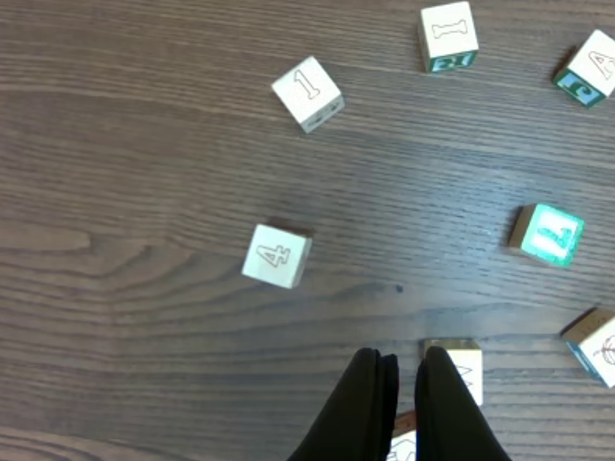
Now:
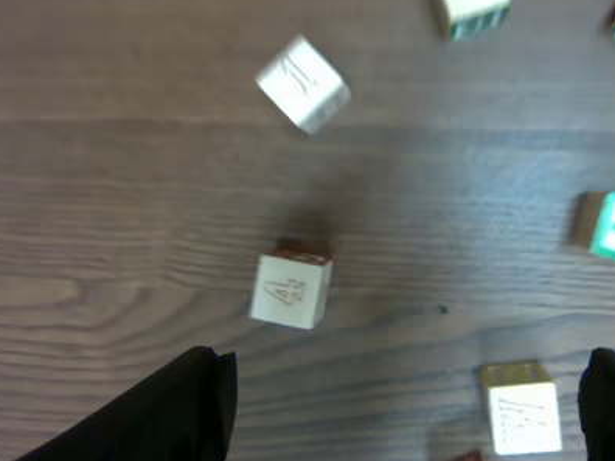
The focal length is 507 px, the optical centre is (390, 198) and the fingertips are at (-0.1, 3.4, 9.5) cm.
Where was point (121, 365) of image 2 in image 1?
[119, 311]
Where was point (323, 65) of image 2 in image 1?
[327, 79]
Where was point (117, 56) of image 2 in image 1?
[153, 51]
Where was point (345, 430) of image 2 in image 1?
[306, 384]
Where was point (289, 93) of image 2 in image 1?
[297, 98]
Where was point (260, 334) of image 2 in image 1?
[244, 295]
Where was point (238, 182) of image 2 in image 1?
[242, 165]
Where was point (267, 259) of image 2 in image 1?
[261, 227]
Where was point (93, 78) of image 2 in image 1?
[130, 66]
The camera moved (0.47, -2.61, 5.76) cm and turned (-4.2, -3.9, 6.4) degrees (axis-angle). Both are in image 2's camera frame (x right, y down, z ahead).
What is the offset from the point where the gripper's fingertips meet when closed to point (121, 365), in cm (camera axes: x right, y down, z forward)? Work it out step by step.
Same point in image 1: (119, 311)
Lens distortion: small
Without the rotation = (119, 311) rotated by (4.2, 3.9, -6.4) degrees = (177, 296)
Shift in y = 296 - 365 = -69 px
Pixels from centre = 296 - 198 = 98 px
Depth = (focal length * move down - pixels from centre * move ahead) / shift = (507 * (-2.61) - 98 * 5.76) / (-69) = (-1323.27 - 564.48) / (-69) = -1887.75 / (-69) = 27.4 cm
Right of the camera ~ -14.7 cm
Down from the camera ~ 9.2 cm
From the fingertips = (right, down, depth) - fingertips = (-14.7, 9.2, 27.4) - (-0.1, 3.4, 9.5) = (-14.6, 5.8, 17.9) cm
If I closed now, would that point be between the fingertips? no
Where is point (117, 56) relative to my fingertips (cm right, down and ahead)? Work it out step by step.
Same point in image 1: (153, 51)
Lens distortion: small
Without the rotation = (153, 51) rotated by (4.2, 3.9, -6.4) degrees = (172, 40)
Shift in x = 172 - 117 = 55 px
Pixels from centre = 172 - 390 = -218 px
Depth = (focal length * move right - pixels from centre * move ahead) / shift = (507 * 0.47 - (-218) * 5.76) / 55 = (238.29 - (-1255.68)) / 55 = 1493.97 / 55 = 27.2 cm
Right of the camera ~ -14.8 cm
Down from the camera ~ -7.7 cm
From the fingertips = (right, down, depth) - fingertips = (-14.8, -7.7, 27.2) - (-0.1, 3.4, 9.5) = (-14.7, -11.1, 17.7) cm
If I closed now, would that point be between the fingertips? no
